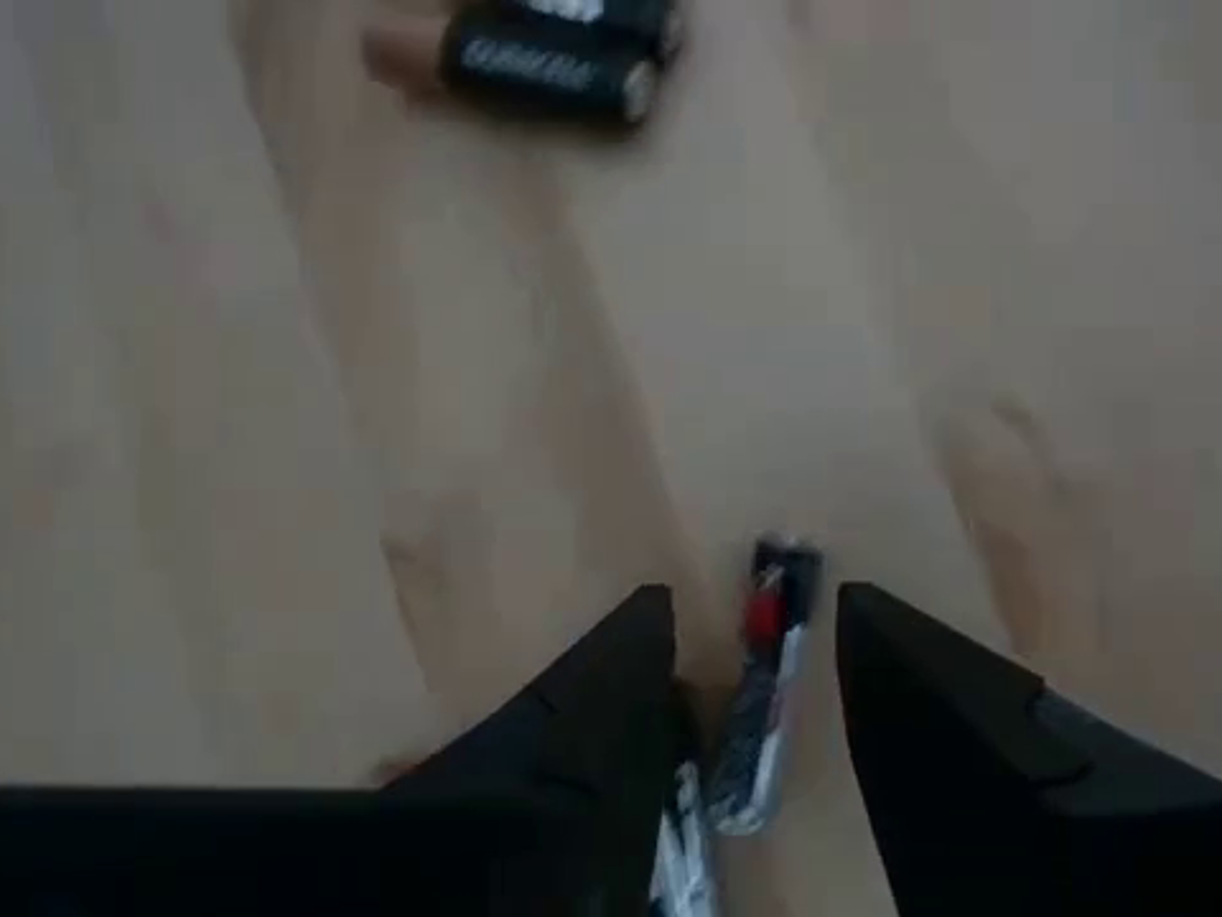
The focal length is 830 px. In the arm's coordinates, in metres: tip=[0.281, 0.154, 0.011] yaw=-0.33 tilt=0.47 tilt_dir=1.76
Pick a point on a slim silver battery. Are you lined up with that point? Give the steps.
Slim silver battery: pixel (747, 739)
Going straight down, the gripper lands at: (767, 594)
Gap right in the image ≈ -0.003 m
Gap up in the image ≈ -0.021 m
Image right, in the arm's axes = (cos(yaw), sin(yaw)) = (cos(-0.33), sin(-0.33)) = (0.946, -0.324)
Image up, in the arm's axes = (-sin(yaw), cos(yaw)) = (0.324, 0.946)
Move = gap right × image right + gap up × image up = -0.003 × (0.946, -0.324) + (-0.021) × (0.324, 0.946) = (-0.010, -0.019) m
New position = tip + move = (0.281, 0.154) + (-0.010, -0.019) = (0.271, 0.135) m
Length of the move = √((-0.010)² + (-0.019)²) = 0.021 m
Lined up (within 0.02 m)? 0.021 ≥ 0.02, so no
